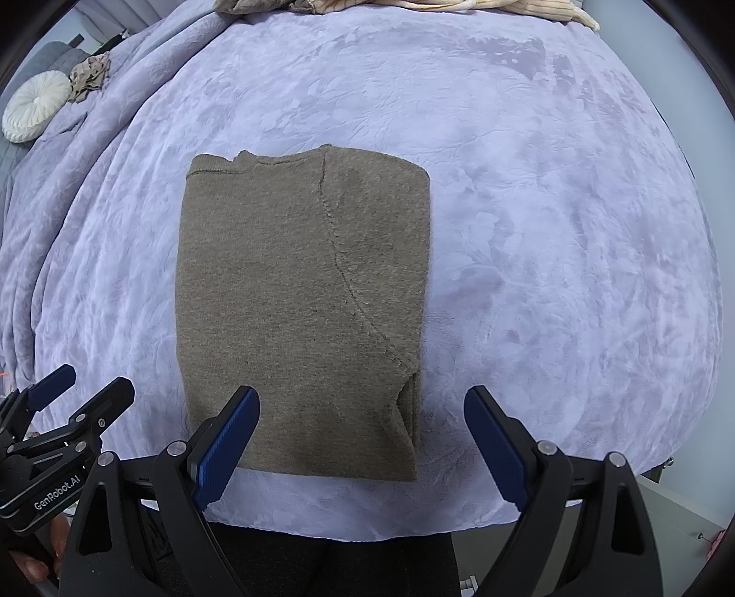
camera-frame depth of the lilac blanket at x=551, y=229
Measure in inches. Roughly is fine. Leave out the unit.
8

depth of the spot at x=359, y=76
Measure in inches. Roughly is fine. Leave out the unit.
10

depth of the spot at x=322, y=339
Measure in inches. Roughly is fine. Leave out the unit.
8

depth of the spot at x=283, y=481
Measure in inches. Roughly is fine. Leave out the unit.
9

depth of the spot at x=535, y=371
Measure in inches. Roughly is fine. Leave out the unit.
8

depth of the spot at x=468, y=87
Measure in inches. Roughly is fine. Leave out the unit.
9

